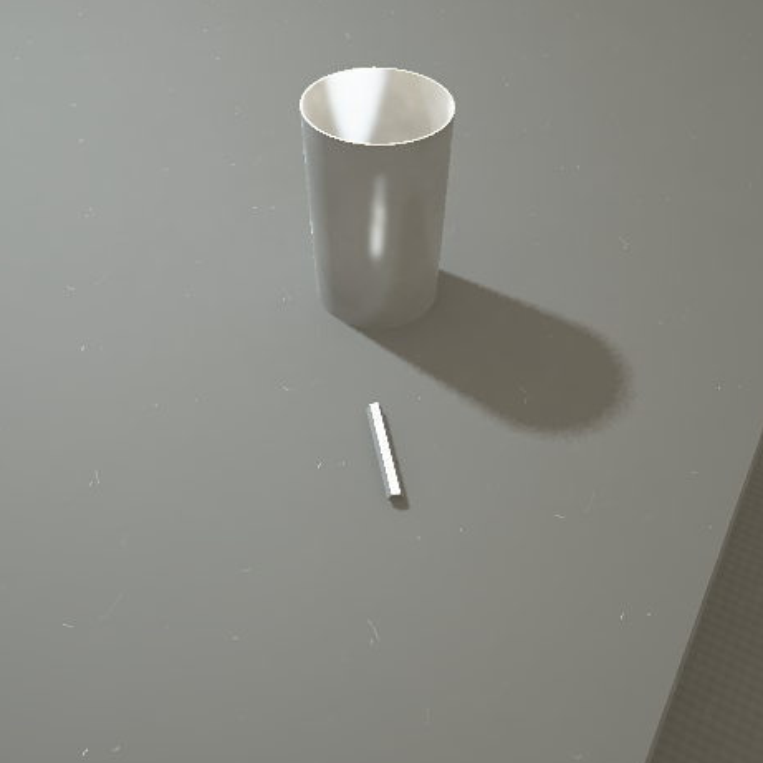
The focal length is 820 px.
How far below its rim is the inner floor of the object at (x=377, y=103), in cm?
13 cm
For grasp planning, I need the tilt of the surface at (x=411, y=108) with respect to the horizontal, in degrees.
89 degrees
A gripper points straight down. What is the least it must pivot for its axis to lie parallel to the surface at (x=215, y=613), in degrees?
90 degrees
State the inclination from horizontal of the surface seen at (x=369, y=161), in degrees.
89 degrees
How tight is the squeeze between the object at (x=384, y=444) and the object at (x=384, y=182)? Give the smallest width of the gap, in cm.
7 cm
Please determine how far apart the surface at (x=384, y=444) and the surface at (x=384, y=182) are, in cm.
14 cm
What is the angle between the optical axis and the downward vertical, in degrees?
43 degrees
